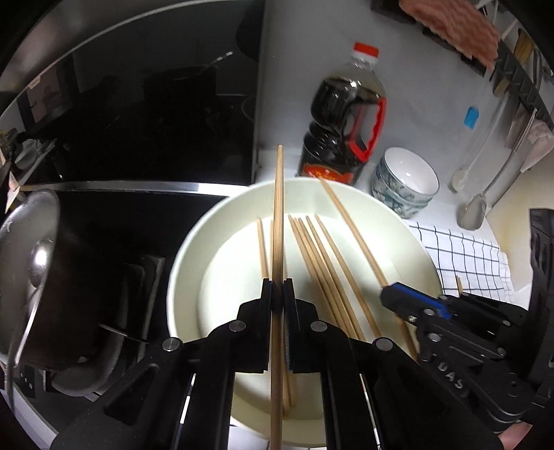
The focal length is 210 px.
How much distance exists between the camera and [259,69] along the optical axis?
19.1cm

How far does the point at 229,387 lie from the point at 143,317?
0.225 metres

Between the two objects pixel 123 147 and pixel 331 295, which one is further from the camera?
pixel 123 147

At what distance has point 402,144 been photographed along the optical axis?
13.29 inches

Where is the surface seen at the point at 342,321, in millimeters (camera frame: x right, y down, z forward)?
(73, 101, 217)

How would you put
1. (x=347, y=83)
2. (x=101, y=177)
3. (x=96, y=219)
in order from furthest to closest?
(x=101, y=177) > (x=96, y=219) > (x=347, y=83)

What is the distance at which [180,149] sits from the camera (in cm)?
28.2

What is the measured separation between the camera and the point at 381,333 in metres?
0.210

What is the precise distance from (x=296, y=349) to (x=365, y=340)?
18.0cm

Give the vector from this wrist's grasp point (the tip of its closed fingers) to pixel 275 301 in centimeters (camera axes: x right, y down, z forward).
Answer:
(-0.1, 0.6, -1.2)

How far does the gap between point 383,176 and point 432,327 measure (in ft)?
0.905

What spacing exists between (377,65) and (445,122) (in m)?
0.181

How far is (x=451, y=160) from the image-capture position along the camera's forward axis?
13.23 inches

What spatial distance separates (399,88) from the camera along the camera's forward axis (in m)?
0.250

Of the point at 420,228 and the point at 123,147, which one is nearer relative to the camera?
the point at 123,147

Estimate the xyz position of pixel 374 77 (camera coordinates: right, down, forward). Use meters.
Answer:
(0.121, -0.192, 0.191)

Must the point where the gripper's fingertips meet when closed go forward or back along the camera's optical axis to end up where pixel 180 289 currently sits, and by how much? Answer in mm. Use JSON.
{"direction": "forward", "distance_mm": 44}

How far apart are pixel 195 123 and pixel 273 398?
30.8 centimetres

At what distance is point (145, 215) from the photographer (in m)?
0.300

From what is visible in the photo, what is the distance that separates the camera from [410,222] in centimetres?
33.7

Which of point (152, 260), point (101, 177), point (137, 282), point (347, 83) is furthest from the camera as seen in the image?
point (101, 177)

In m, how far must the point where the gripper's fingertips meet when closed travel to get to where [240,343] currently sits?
0.061

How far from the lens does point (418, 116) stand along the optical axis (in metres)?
0.282

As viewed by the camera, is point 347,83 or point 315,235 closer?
point 347,83

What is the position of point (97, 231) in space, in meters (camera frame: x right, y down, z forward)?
(-0.270, -0.001, 0.235)

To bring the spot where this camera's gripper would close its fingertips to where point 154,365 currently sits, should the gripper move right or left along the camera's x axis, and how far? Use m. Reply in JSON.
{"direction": "left", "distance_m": 0.041}

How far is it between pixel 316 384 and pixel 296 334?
0.155 metres
